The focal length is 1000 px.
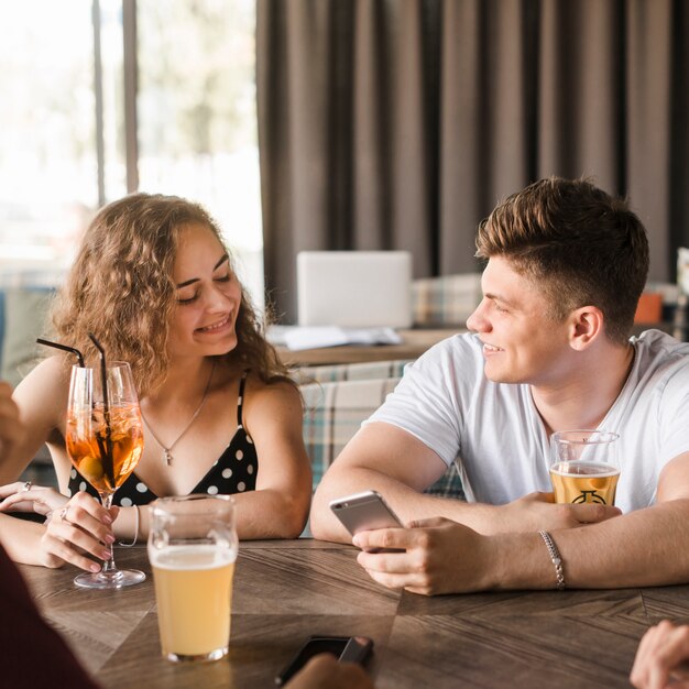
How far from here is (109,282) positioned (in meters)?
1.92

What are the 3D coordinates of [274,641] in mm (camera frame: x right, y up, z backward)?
(-76, -323, -1088)

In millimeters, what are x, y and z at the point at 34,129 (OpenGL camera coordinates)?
(-1589, 1104, -5125)

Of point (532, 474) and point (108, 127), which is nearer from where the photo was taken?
point (532, 474)

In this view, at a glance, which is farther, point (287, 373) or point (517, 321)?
point (287, 373)

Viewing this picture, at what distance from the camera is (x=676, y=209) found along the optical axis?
4547 millimetres

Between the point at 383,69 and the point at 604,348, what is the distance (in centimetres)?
307

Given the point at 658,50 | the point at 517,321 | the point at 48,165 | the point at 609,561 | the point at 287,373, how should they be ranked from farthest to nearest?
the point at 48,165 > the point at 658,50 > the point at 287,373 > the point at 517,321 > the point at 609,561

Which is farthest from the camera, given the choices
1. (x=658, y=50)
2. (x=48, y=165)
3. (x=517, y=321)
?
(x=48, y=165)

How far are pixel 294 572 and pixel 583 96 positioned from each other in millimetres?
3607

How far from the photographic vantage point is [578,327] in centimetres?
177

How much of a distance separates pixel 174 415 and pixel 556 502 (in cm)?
84

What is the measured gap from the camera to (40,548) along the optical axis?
1379 mm

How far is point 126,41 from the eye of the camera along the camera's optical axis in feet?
15.8

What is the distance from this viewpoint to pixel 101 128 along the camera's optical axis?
5.00 meters

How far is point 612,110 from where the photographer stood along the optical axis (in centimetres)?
445

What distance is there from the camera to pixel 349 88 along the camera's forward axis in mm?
4621

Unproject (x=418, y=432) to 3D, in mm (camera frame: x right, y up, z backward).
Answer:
(131, -154, -1760)

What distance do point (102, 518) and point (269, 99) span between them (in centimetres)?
353

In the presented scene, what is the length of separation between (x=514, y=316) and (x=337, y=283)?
6.40 feet

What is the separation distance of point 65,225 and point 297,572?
4152mm

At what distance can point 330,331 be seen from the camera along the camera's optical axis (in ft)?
11.1

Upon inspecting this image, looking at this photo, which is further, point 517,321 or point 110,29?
point 110,29
